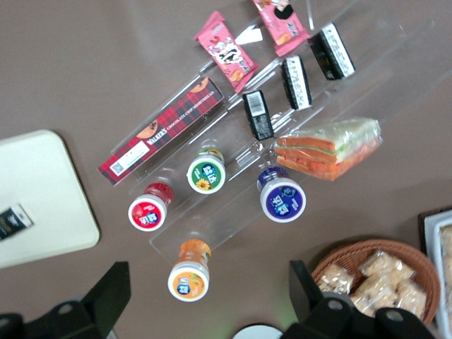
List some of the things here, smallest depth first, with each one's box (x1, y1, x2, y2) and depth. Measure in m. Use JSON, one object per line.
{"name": "plastic wrapped snack", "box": [274, 118, 381, 180], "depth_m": 0.298}
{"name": "small black package", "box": [308, 23, 355, 80], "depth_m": 0.372}
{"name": "small black package", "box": [281, 55, 312, 110], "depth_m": 0.385}
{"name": "small black package", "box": [243, 90, 274, 141], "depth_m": 0.394}
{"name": "red plaid box", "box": [98, 78, 224, 185], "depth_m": 0.419}
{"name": "pink snack packet", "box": [253, 0, 309, 56], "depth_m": 0.434}
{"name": "pink snack packet", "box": [194, 11, 258, 93], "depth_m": 0.438}
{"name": "clear plastic tray", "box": [130, 0, 452, 263], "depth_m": 0.509}
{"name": "white tray", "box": [424, 210, 452, 339], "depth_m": 0.557}
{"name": "plastic wrapped snack", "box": [355, 275, 398, 311], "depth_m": 0.562}
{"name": "small black package", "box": [0, 204, 33, 241], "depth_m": 0.564}
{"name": "white tray", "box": [0, 130, 100, 268], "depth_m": 0.564}
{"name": "plastic wrapped snack", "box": [396, 280, 427, 320], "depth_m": 0.567}
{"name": "plastic wrapped snack", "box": [361, 251, 415, 290], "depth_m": 0.569}
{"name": "plastic wrapped snack", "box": [319, 264, 354, 294], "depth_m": 0.574}
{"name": "brown wicker basket", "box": [312, 239, 440, 325], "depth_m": 0.593}

